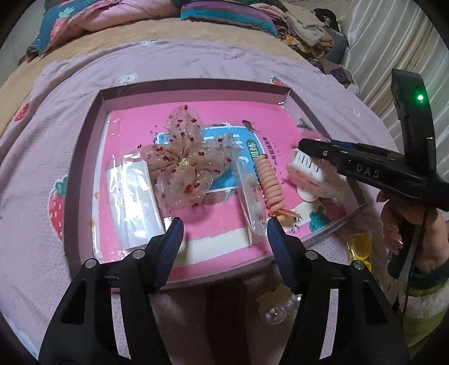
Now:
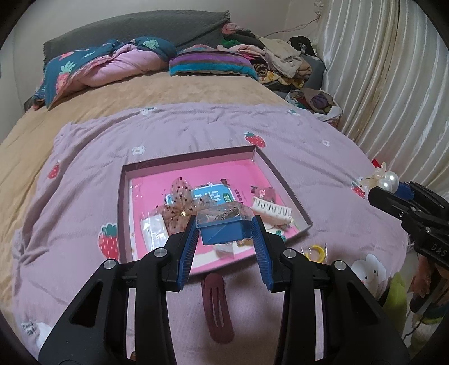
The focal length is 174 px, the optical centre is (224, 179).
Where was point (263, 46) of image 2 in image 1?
[285, 10]
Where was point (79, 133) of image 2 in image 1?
[62, 69]
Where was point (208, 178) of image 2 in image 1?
[225, 117]
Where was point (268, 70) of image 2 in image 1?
[288, 34]
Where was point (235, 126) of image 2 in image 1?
[259, 68]
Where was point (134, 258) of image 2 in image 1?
[94, 235]
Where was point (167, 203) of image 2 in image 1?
[158, 143]
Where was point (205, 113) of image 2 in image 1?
[221, 50]
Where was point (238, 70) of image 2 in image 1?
[258, 24]
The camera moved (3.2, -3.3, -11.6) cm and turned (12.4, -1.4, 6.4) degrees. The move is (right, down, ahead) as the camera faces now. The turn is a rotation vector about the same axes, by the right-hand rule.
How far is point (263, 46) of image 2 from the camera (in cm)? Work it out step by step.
Same point in image 1: (285, 10)
Lens distortion: too large to triangulate
Depth ≈ 138.5 cm
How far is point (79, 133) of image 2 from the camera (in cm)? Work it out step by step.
Same point in image 1: (62, 69)
Lens distortion: too large to triangulate
Depth ≈ 38.2 cm
